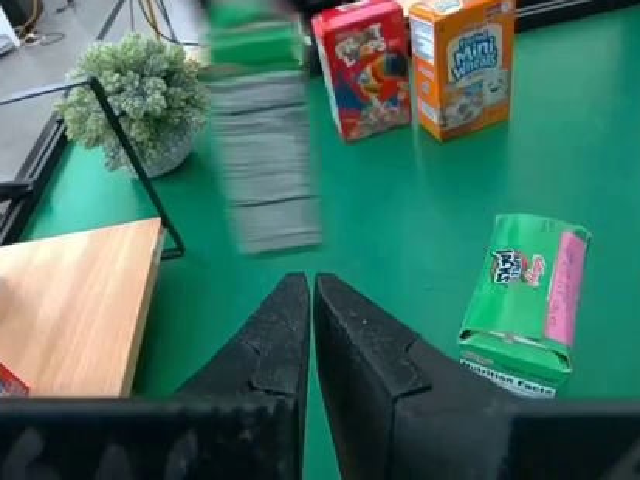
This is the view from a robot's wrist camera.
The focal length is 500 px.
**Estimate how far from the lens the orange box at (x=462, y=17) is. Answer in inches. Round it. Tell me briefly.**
The depth of the orange box at (x=462, y=17) is 16 in.

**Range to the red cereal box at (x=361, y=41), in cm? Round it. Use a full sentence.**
Seen from the camera, the red cereal box at (x=361, y=41) lies at a depth of 44 cm.

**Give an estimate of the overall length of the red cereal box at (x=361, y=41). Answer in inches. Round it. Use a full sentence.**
The longest side of the red cereal box at (x=361, y=41) is approximately 5 in.

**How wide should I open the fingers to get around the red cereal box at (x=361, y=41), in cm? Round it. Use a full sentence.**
The span of the red cereal box at (x=361, y=41) from edge to edge is 8 cm.

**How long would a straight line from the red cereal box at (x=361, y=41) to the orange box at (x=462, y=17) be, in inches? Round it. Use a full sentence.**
The distance separating the red cereal box at (x=361, y=41) and the orange box at (x=462, y=17) is roughly 3 in.

